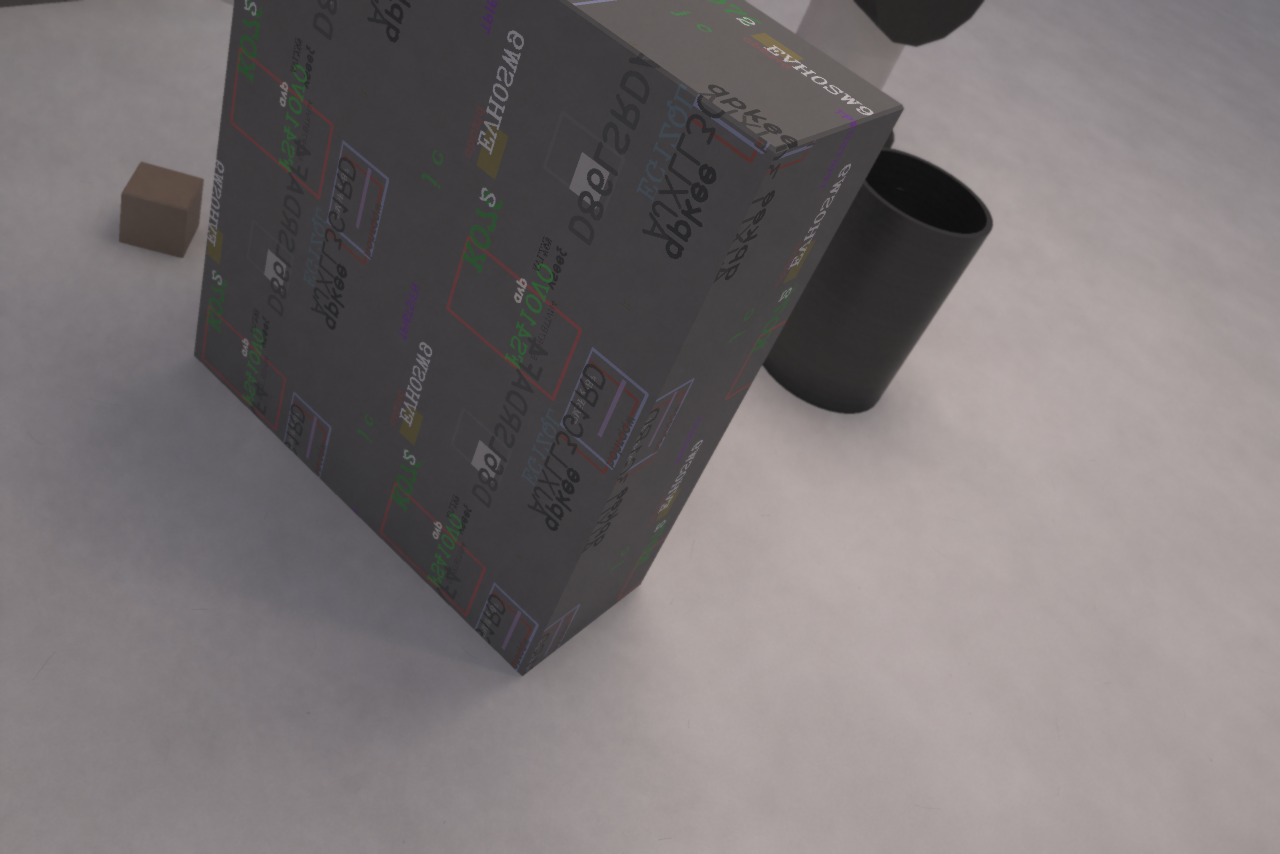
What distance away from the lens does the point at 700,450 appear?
1.122 feet

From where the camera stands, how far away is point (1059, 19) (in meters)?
1.23

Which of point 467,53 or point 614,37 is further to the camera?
point 467,53

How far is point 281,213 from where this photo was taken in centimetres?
34.2

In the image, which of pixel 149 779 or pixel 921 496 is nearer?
pixel 149 779

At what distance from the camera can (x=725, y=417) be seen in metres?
0.34

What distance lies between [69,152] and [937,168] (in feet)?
1.25

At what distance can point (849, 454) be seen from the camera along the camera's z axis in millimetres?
504

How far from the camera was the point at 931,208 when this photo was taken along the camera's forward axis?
0.52m

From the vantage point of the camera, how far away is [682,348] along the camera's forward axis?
0.873 ft

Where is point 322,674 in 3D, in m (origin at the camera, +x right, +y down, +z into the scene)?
(-0.096, 0.074, 0.331)

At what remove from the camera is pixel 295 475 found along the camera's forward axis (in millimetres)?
382

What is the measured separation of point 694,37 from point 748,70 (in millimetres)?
16

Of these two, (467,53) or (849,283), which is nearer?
(467,53)

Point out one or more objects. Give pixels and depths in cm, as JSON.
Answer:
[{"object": "box", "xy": [518, 268], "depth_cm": 28.9}, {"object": "block", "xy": [160, 209], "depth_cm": 42.6}]

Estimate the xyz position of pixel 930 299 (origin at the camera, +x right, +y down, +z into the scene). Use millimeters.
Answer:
(128, -56, 485)

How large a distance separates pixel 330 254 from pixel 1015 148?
0.69m

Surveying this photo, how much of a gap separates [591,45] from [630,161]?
2.7 centimetres
